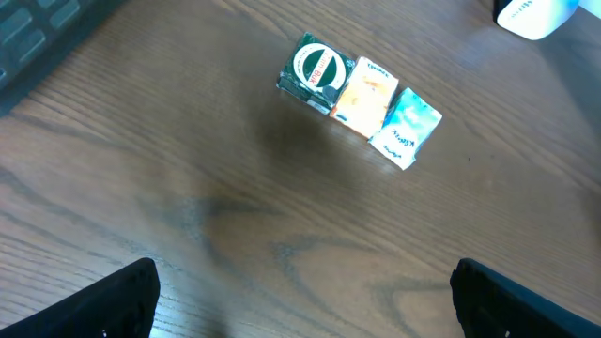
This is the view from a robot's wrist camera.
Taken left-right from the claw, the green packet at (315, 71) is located 0.014 m to the right.
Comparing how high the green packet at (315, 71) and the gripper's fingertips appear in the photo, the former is higher.
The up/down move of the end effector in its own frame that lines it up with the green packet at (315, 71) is 0.026 m up.
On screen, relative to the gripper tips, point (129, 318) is lower.
